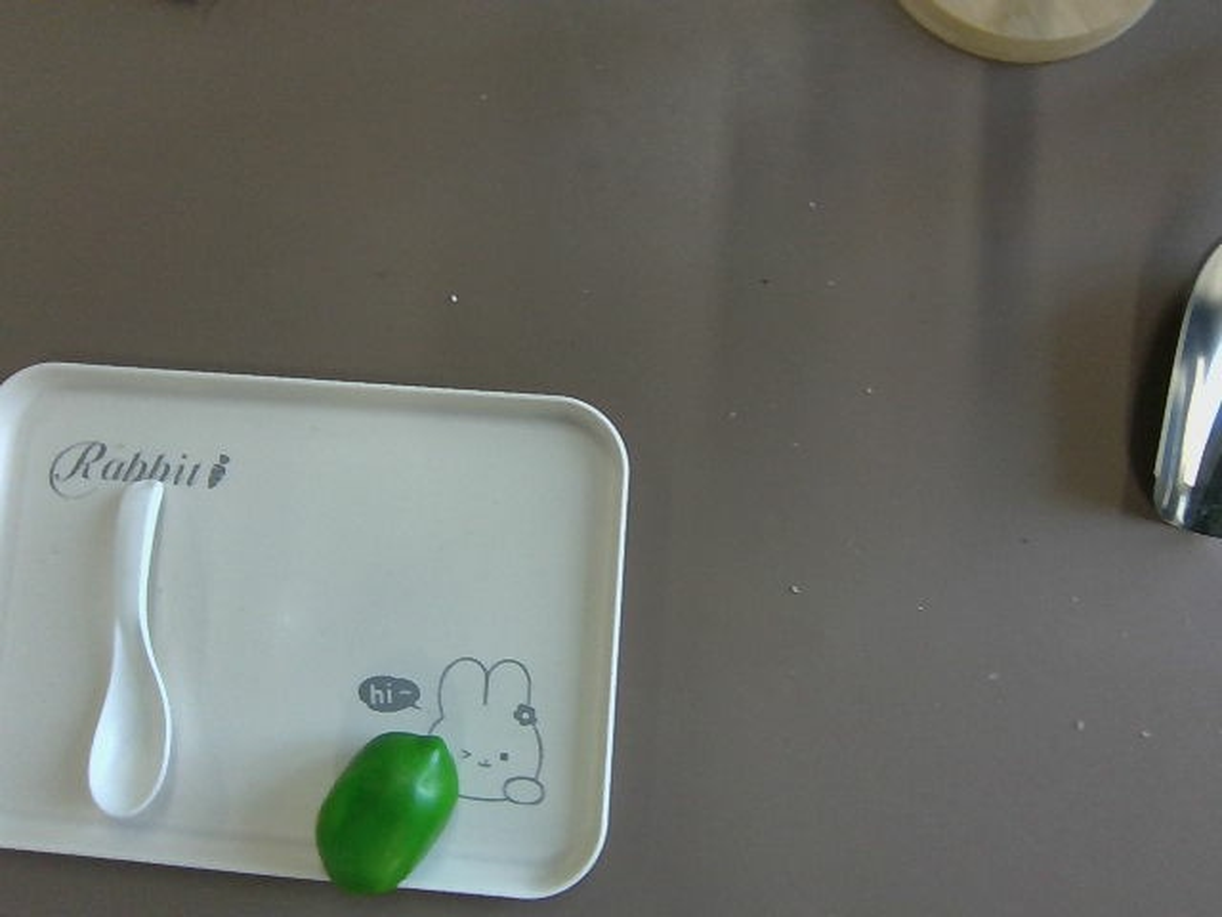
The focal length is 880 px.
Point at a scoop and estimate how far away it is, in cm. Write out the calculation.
Location: (128, 755)
Opposite edges: (122, 816), (160, 483)
Span in the image = √((160 - 122)² + (816 - 483)²) = 335 px
True span ≈ 14.9 cm
Depth = focal length × true span / span in the image = 880 × 14.9 / 335 = 39.1 cm
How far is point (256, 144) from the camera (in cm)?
43.0
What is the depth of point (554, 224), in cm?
42.1
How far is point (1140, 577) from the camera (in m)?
0.396
